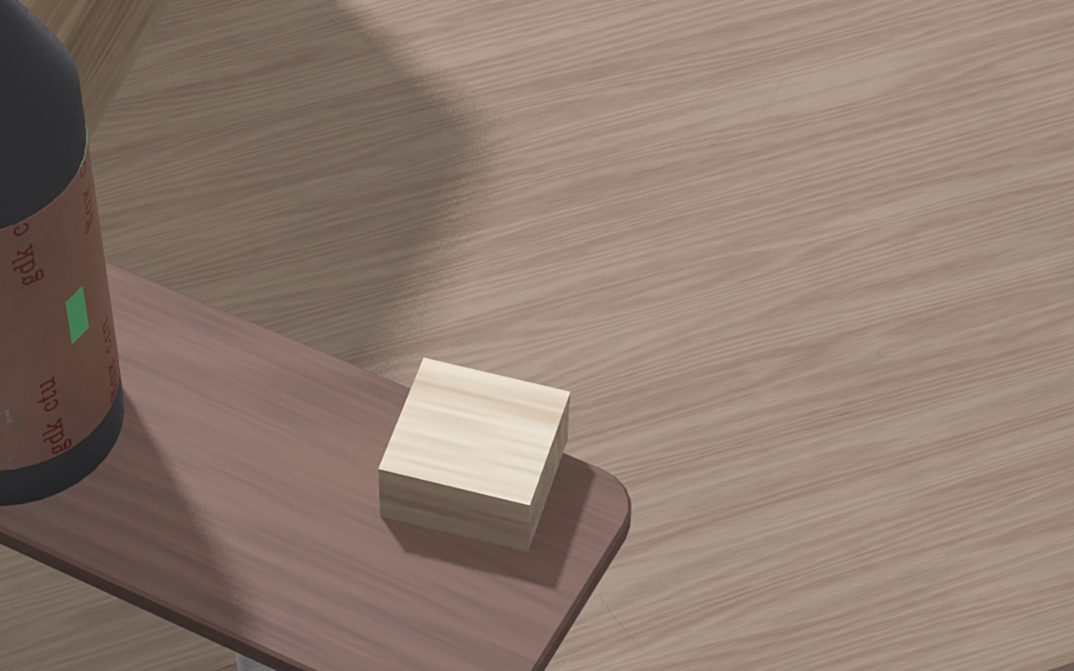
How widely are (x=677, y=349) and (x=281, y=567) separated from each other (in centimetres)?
26.8

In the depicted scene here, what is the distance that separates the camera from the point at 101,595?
2.876ft

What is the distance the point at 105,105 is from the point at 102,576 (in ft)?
1.12

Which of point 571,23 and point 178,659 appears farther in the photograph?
point 571,23

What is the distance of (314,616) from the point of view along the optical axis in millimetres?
701

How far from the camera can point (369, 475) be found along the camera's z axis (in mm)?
730

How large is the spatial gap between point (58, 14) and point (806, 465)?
295 mm

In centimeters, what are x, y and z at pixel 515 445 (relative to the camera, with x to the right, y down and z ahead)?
(-0.5, 2.8, 71.3)

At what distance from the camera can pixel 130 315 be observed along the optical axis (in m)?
0.76

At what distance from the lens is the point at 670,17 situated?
3.462 ft

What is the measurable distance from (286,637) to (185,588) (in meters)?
0.03

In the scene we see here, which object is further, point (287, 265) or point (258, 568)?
point (287, 265)

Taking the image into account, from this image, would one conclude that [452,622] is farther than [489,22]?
No

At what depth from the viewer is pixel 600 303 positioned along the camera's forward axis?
96.1cm

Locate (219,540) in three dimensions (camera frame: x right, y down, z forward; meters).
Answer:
(-0.081, 0.053, 0.716)

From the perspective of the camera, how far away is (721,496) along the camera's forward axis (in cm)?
90.8

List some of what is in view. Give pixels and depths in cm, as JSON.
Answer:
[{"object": "block", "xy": [474, 454], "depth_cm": 71.1}]

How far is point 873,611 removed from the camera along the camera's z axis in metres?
0.88
